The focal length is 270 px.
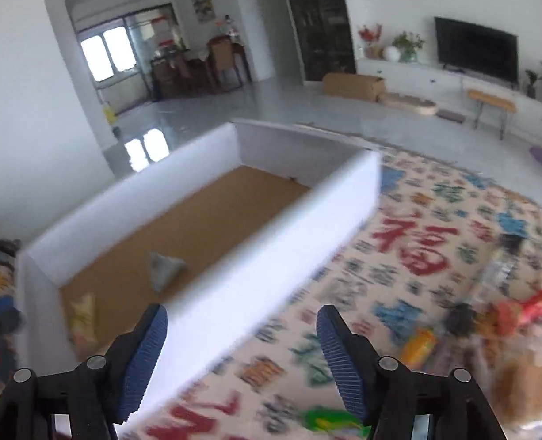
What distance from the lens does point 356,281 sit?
30.8cm

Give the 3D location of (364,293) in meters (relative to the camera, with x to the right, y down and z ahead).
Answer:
(0.108, 0.082, 0.293)

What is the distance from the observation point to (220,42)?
10.948 feet

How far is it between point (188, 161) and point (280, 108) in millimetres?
2347

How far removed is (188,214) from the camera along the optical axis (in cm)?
46.5

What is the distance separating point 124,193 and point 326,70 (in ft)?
10.354

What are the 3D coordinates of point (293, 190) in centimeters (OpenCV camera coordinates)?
(3.9, -5.1, 46.8)

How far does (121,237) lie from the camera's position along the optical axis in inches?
17.05

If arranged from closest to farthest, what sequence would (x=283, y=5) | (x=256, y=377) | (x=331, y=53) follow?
(x=256, y=377) < (x=331, y=53) < (x=283, y=5)

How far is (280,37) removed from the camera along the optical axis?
3.414 meters

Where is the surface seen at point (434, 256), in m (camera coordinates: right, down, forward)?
(0.217, 0.044, 0.313)

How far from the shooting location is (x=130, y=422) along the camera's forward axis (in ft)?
0.646

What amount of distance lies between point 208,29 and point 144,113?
178.3 cm

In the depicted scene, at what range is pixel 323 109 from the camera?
240.5cm

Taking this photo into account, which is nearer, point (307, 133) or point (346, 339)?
point (346, 339)

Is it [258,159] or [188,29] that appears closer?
[258,159]

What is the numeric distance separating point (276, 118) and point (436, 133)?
1408 mm

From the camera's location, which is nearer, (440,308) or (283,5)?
(440,308)

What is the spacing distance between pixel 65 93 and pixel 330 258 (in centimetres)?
189.1

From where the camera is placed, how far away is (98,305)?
324 millimetres

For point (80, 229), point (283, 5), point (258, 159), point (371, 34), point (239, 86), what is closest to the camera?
point (80, 229)

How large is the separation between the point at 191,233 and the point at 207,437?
0.302 m

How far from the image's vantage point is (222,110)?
2.934m
